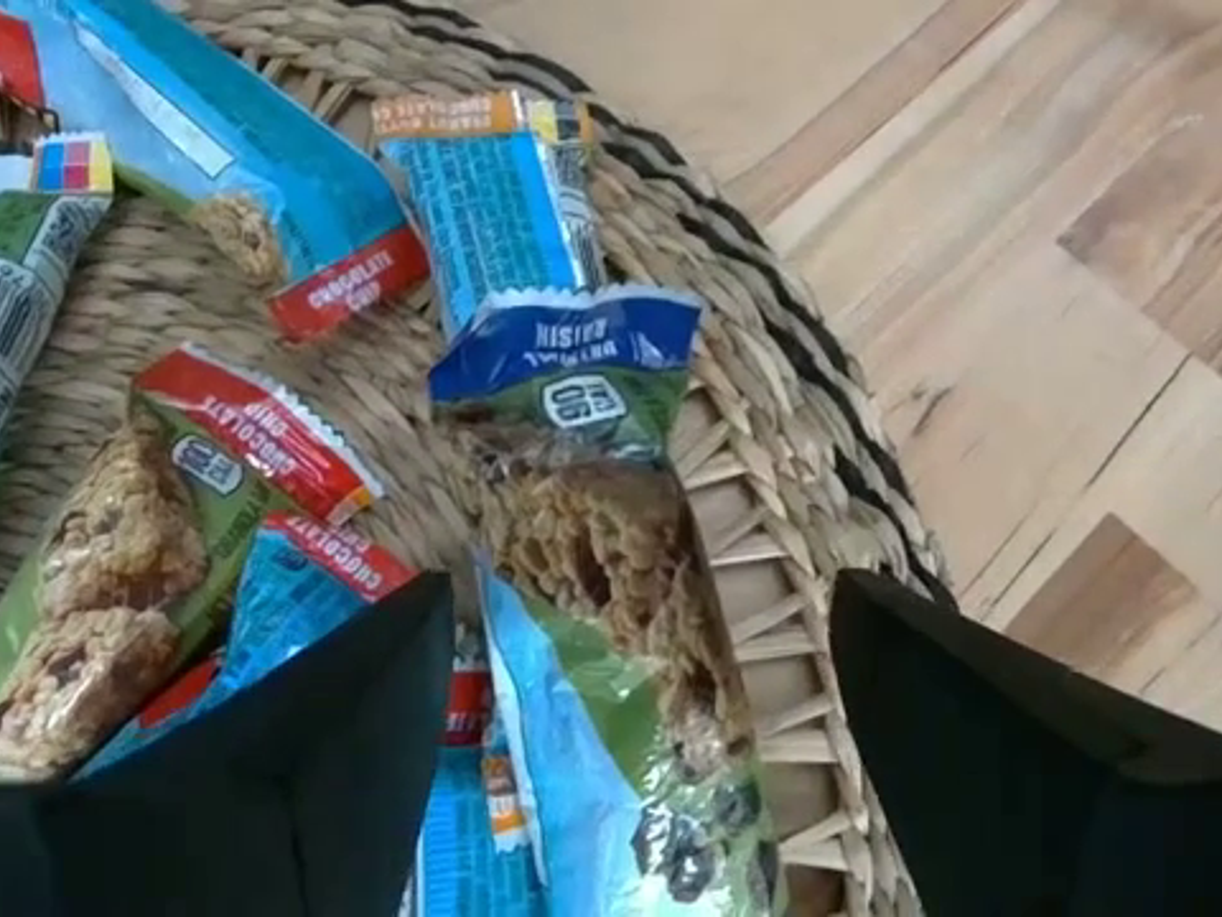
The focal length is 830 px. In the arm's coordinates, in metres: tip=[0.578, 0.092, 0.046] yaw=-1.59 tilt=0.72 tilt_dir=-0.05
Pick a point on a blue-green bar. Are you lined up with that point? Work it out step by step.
Blue-green bar: pixel (589, 551)
Spot straight below the gripper: (642, 601)
Error right in the image ≈ -0.007 m
Error up in the image ≈ 0.007 m
Image right, in the arm's axes = (cos(yaw), sin(yaw)) = (cos(-1.59), sin(-1.59)) = (-0.019, -1.000)
Image up, in the arm's axes = (-sin(yaw), cos(yaw)) = (1.000, -0.019)
Move = error right × image right + error up × image up = -0.007 × (-0.019, -1.000) + 0.007 × (1.000, -0.019) = (0.007, 0.007) m
New position = tip + move = (0.578, 0.092) + (0.007, 0.007) = (0.585, 0.099) m
Distance to move = √(0.007² + 0.007²) = 0.010 m
Lined up (within 0.02 m)? 0.010 < 0.02, so yes
